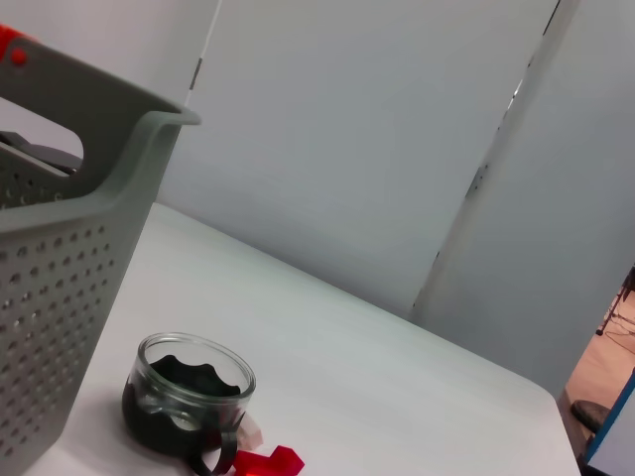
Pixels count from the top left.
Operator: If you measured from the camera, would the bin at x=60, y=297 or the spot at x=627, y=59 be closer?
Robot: the bin at x=60, y=297
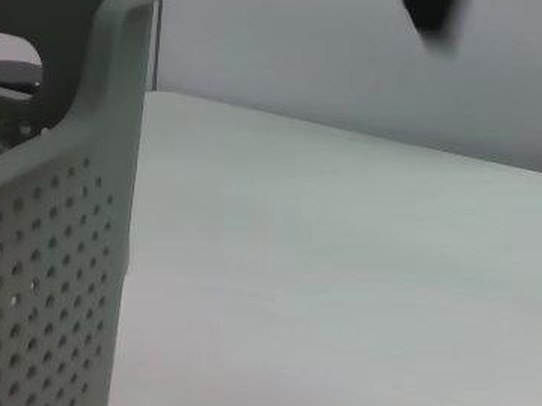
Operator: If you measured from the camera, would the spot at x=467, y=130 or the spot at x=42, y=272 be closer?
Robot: the spot at x=42, y=272
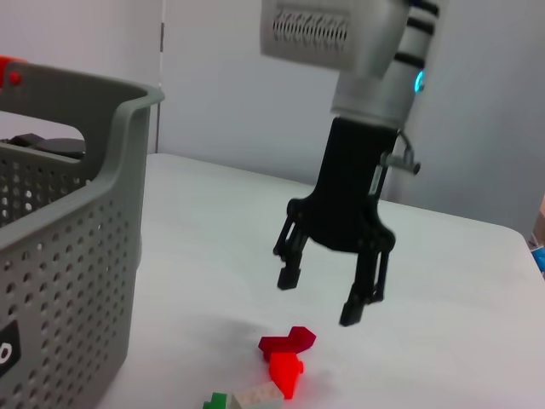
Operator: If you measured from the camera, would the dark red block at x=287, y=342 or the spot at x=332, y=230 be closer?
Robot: the spot at x=332, y=230
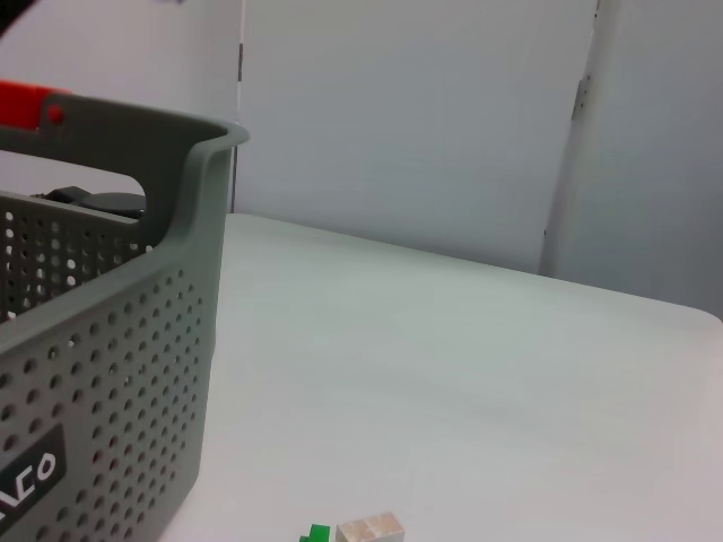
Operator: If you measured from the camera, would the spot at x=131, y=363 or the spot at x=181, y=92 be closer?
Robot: the spot at x=131, y=363
